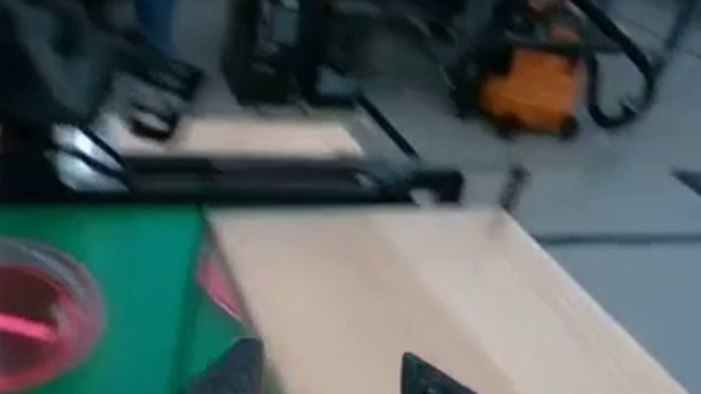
What's the length of the vector from the spot at pixel x=75, y=114 to the spot at pixel x=316, y=347 in meters? Digits only.
=> 0.172
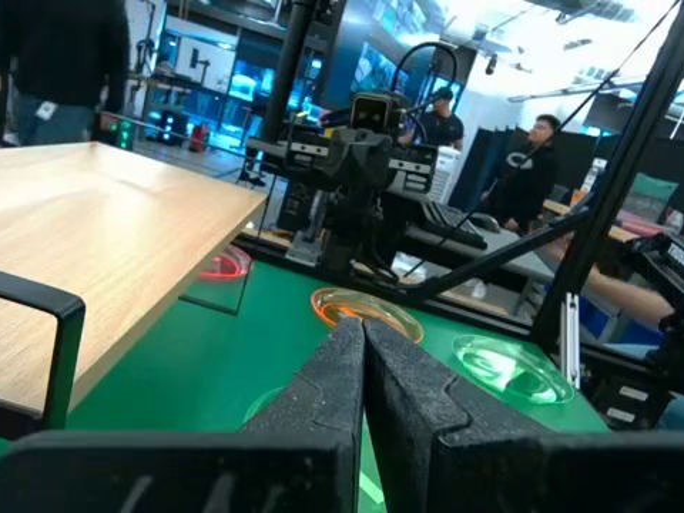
What's the length of the vector from the spot at pixel x=452, y=470 to the spot at pixel x=335, y=362 in meters? Digits only.
=> 0.030
